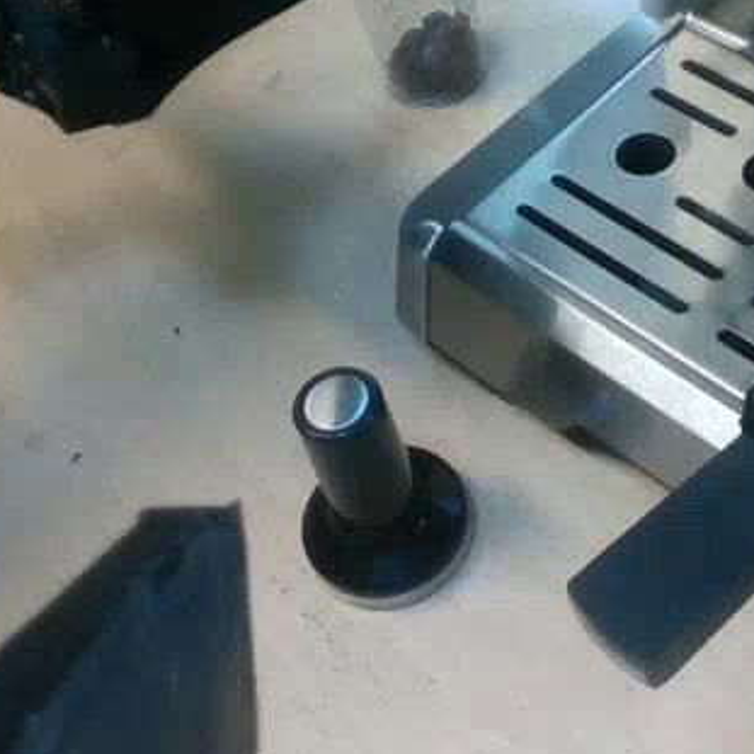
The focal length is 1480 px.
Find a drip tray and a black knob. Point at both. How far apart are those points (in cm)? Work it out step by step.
Drip tray: pixel (689, 207), depth ≈ 44.2 cm
Black knob: pixel (389, 510), depth ≈ 42.1 cm
Difference across the image ≈ 12.3 cm
Depth difference = 44.2 − 42.1 = 2.1 cm
Straight-line distance = √(difference across the image² + depth difference²) = √(12.3² + 2.1²) = 12.5 cm
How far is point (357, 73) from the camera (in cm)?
58.4
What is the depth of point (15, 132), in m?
0.586
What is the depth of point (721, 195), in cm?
44.4
